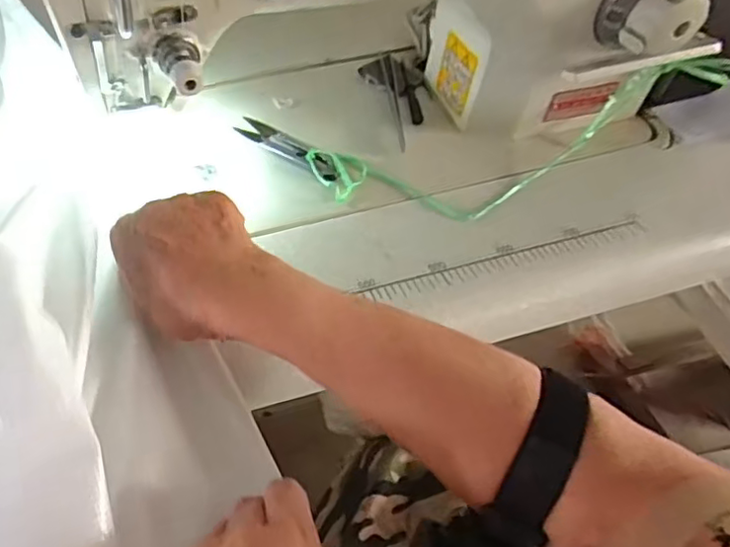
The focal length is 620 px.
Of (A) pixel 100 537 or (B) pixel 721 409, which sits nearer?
(A) pixel 100 537

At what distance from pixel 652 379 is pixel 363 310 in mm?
958

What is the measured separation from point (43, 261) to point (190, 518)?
0.511 feet

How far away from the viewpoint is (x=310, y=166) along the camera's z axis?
1.503 ft

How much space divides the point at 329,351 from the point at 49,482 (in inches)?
5.42

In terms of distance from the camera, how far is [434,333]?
30.8 centimetres

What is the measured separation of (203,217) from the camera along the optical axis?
0.339m

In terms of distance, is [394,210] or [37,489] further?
[394,210]

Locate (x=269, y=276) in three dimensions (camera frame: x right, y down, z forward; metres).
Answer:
(-0.050, 0.002, 0.312)

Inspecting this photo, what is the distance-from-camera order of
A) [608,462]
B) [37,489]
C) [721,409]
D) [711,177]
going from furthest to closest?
1. [721,409]
2. [711,177]
3. [608,462]
4. [37,489]

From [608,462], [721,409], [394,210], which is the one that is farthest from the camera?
[721,409]

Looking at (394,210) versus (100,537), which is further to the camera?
(394,210)

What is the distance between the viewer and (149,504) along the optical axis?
29.1 cm

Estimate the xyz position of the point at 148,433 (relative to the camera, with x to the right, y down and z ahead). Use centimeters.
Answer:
(-11.2, 8.3, 30.6)

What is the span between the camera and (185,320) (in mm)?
315

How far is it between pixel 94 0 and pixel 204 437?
0.771 ft

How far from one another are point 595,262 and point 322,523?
33.5 centimetres

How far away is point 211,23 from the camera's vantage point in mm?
343

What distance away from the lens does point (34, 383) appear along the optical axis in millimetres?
262

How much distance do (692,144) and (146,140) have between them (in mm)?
401

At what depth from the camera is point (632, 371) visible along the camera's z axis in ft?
3.766

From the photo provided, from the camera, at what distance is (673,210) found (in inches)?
18.73

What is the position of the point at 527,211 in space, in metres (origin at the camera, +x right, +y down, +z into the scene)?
(0.106, -0.043, 0.459)
